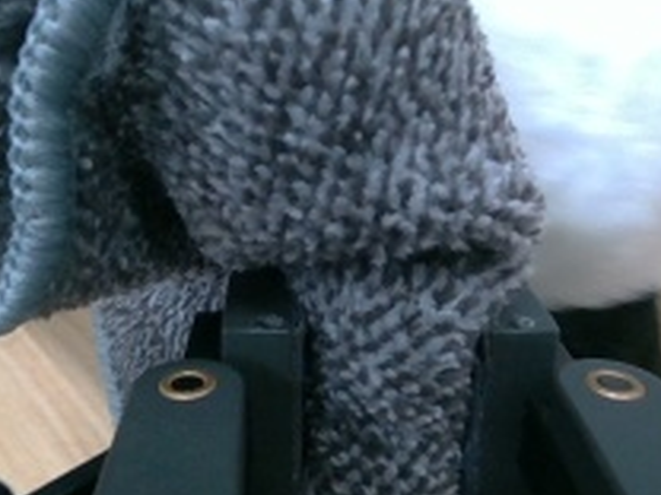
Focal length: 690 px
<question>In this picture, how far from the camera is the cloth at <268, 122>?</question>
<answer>73 mm</answer>
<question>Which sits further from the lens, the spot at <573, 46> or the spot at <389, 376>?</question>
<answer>The spot at <573, 46></answer>
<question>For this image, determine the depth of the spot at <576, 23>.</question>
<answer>133 mm</answer>
